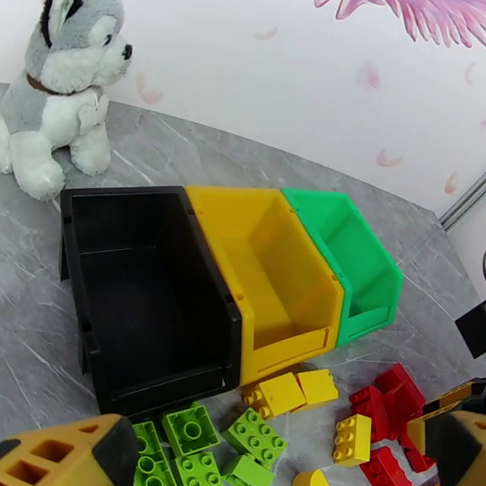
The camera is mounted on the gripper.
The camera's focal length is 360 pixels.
The TCP must translate sideways to align with the black bin at (156, 310), by 12.3 centimeters left.
The forward offset of the yellow bin at (287, 292) from the gripper's fingertips along the tool axis is 27.3 centimeters.
To line the gripper up with the yellow brick at (273, 397), it needs to move 1.4 centimeters left.
Along the gripper's pointing direction, the black bin at (156, 310) lies ahead of the fingertips by 19.9 centimeters.
Relative to the jaws, the side-to-side position of the yellow lego at (353, 430) is 6.2 centimeters right.
In the gripper's forward direction, the gap from the tips to the yellow lego at (353, 430) measures 14.2 centimeters.
